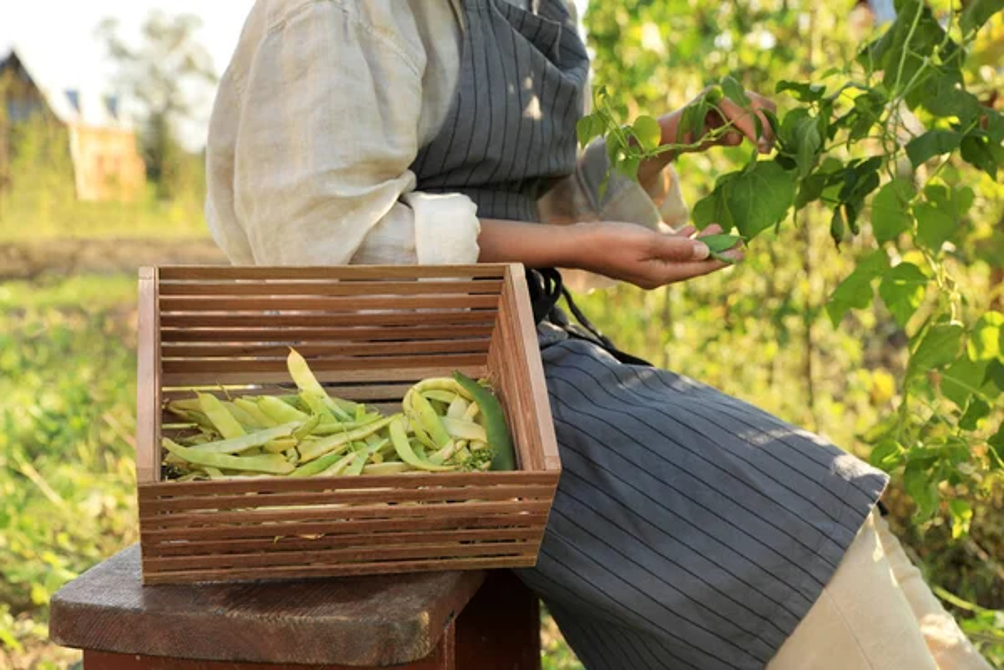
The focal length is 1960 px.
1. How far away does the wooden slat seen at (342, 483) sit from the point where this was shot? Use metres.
1.71 meters.
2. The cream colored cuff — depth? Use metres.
2.07 meters.
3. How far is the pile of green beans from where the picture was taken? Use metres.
1.87 meters.
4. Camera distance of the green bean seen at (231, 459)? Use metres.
1.80 meters.
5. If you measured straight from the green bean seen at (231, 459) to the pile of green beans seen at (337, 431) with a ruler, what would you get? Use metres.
0.12 meters.
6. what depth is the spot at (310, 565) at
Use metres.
1.79 meters.
